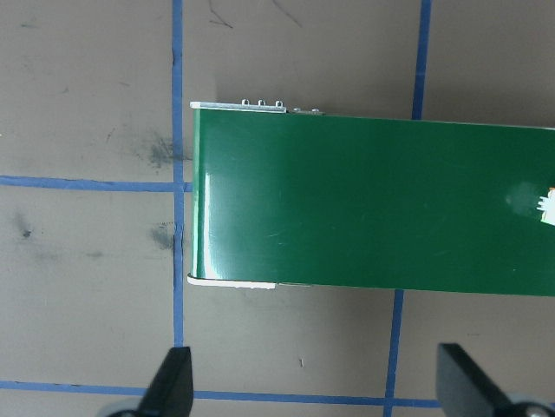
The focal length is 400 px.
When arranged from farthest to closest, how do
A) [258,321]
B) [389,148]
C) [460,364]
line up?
1. [258,321]
2. [389,148]
3. [460,364]

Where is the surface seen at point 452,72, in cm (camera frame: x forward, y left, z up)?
(40.0, -17.0, 13.3)

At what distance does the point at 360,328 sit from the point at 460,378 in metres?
0.331

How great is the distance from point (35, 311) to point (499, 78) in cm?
55.1

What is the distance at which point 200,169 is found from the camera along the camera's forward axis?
347 mm

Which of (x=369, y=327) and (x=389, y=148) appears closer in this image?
(x=389, y=148)

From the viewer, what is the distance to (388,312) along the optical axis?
441 millimetres

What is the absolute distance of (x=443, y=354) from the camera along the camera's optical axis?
13.8 cm

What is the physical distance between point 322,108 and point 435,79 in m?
0.117

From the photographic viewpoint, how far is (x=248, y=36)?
396mm

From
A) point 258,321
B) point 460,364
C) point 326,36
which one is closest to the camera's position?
point 460,364

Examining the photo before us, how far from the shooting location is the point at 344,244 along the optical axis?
35.5 centimetres

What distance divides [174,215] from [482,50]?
354mm

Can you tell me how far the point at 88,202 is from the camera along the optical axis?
0.423m

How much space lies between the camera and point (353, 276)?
1.179 feet

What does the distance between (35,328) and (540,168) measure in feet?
1.764

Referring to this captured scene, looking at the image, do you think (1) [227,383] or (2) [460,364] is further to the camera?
(1) [227,383]

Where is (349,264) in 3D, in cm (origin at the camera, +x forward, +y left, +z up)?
(35.8, -5.9, -5.2)

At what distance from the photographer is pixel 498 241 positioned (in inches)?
13.97

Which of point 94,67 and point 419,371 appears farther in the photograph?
point 419,371

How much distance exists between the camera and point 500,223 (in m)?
0.353

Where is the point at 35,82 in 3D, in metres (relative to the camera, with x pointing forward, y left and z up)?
(0.404, 0.249, 0.125)

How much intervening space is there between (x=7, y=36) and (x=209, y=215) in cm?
27.9
